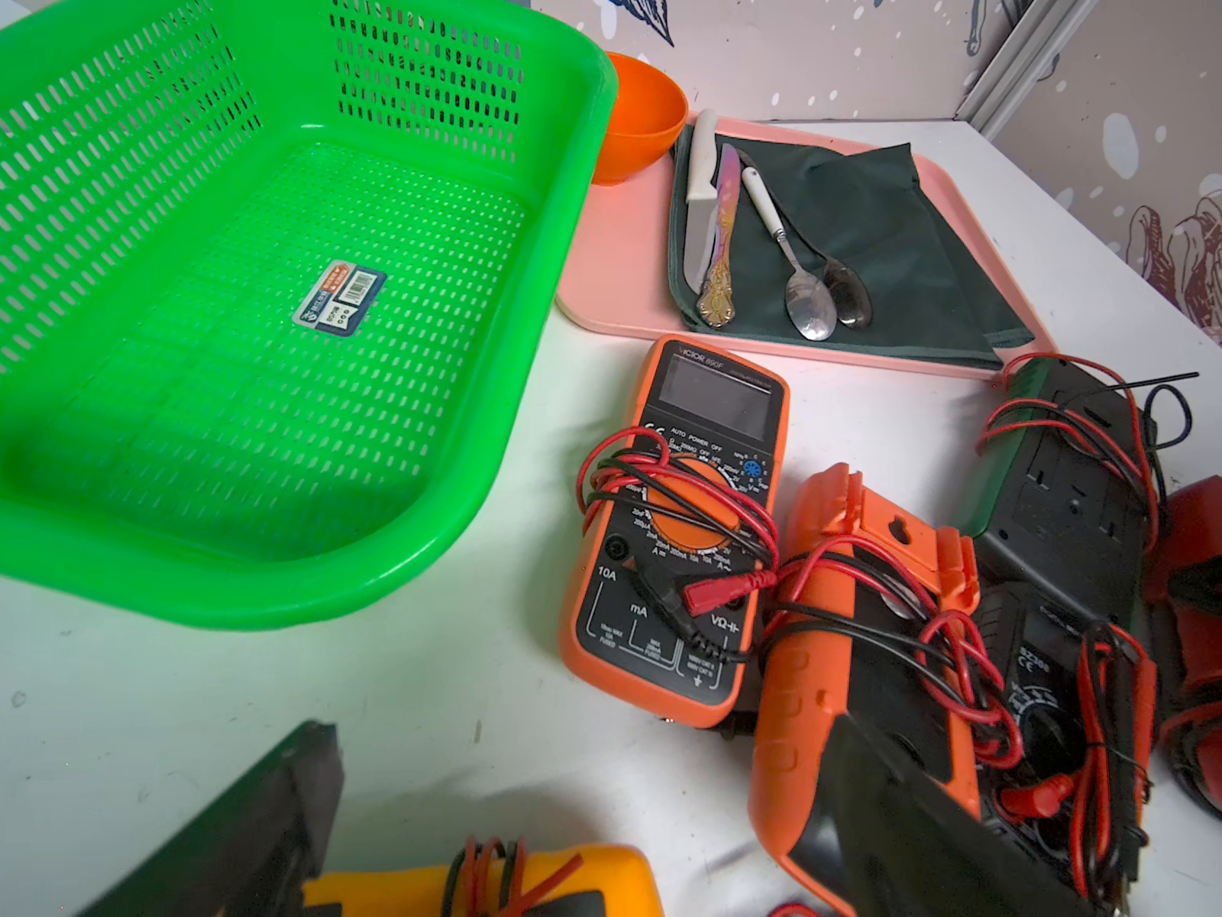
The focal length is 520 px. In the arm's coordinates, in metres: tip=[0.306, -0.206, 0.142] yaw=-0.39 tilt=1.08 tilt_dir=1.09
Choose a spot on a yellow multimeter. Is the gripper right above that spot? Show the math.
Yellow multimeter: at (557, 877)
Spot straight below the gripper: (526, 783)
Gap right in the picture ≈ 0.007 m
Gap up in the picture ≈ -0.025 m
Picture right, in the arm's axes = (cos(yaw), sin(yaw)) = (cos(-0.39), sin(-0.39)) = (0.925, -0.380)
Picture up, in the arm's axes = (-sin(yaw), cos(yaw)) = (0.380, 0.925)
Move = gap right · picture right + gap up · picture up = 0.007 · (0.925, -0.380) + (-0.025) · (0.380, 0.925) = (-0.003, -0.026) m
New position = tip + move = (0.306, -0.206) + (-0.003, -0.026) = (0.303, -0.232) m
Length of the move = √((-0.003)² + (-0.026)²) = 0.026 m
Lined up (within 0.02 m)? 0.026 ≥ 0.02, so no
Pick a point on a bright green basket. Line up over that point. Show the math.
Bright green basket: at (255, 601)
Spot straight below the gripper: (526, 783)
Gap right in the picture ≈ -0.079 m
Gap up in the picture ≈ 0.031 m
Picture right, in the arm's axes = (cos(yaw), sin(yaw)) = (cos(-0.39), sin(-0.39)) = (0.925, -0.380)
Picture up, in the arm's axes = (-sin(yaw), cos(yaw)) = (0.380, 0.925)
Move = gap right · picture right + gap up · picture up = -0.079 · (0.925, -0.380) + 0.031 · (0.380, 0.925) = (-0.061, 0.059) m
New position = tip + move = (0.306, -0.206) + (-0.061, 0.059) = (0.245, -0.147) m
Length of the move = √((-0.061)² + 0.059²) = 0.085 m
Lined up before moving (within 0.02 m)? 0.085 ≥ 0.02, so no
